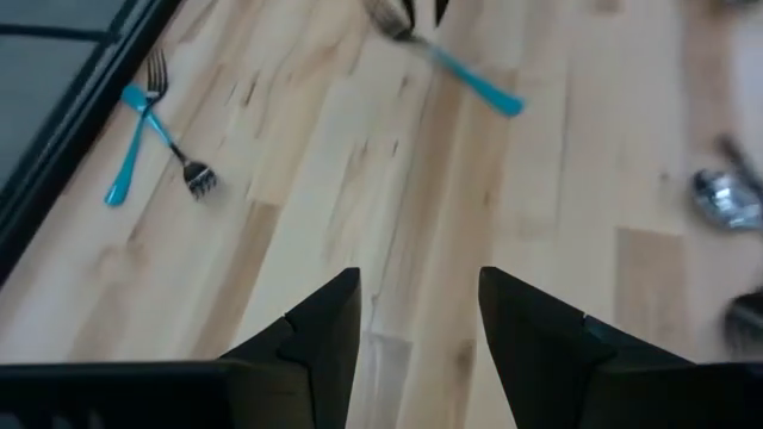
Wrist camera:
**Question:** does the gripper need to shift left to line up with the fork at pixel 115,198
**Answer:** Yes

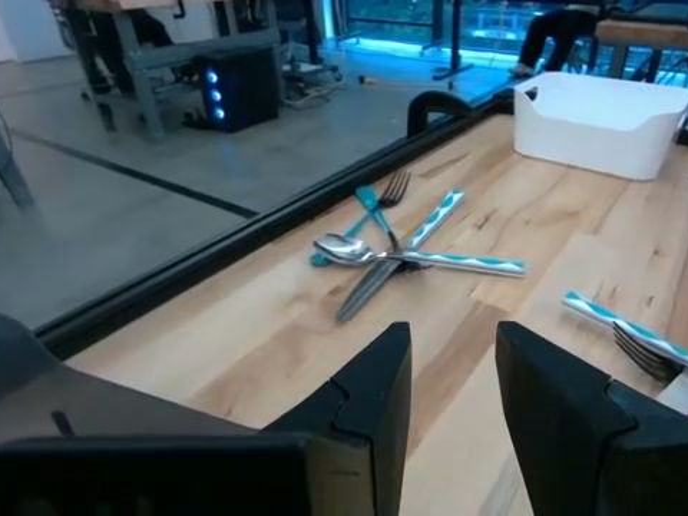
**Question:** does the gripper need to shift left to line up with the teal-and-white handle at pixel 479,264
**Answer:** No

